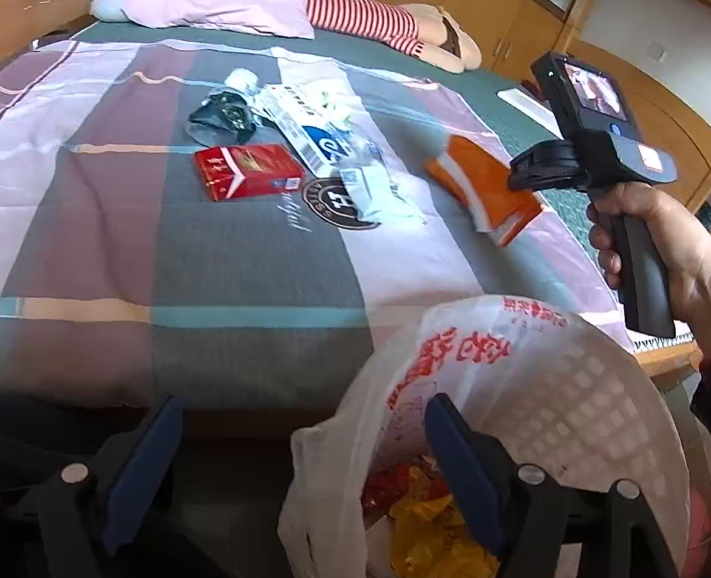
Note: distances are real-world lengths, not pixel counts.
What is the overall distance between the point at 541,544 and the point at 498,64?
6.485 ft

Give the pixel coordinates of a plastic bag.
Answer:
(334, 494)

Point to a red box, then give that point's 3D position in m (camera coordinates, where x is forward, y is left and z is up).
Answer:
(251, 170), at (0.311, 0.090, 0.106)

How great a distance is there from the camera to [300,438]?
0.175 meters

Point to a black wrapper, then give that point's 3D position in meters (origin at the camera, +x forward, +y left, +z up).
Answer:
[223, 114], at (0.326, 0.126, 0.175)

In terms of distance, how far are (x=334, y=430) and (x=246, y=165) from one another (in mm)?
245

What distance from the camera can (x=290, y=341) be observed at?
24.6 cm

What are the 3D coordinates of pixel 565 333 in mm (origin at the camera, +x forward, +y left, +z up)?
(258, -166, -33)

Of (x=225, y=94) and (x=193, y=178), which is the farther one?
(x=225, y=94)

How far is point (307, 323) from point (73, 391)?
0.544 ft

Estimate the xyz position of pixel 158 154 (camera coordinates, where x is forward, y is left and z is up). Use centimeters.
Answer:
(32.0, 19.2, 13.8)

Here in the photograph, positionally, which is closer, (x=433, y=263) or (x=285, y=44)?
(x=433, y=263)

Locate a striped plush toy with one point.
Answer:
(377,20)

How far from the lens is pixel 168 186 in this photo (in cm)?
29.5

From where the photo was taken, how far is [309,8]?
887 millimetres

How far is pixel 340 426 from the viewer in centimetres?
17.5

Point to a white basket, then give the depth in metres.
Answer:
[589,397], 0.263 metres

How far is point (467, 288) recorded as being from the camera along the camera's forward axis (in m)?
0.341

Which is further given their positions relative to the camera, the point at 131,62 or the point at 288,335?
the point at 131,62

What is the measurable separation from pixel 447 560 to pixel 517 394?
15.5cm

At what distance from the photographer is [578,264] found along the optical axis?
0.469 m

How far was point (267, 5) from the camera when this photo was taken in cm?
72.5
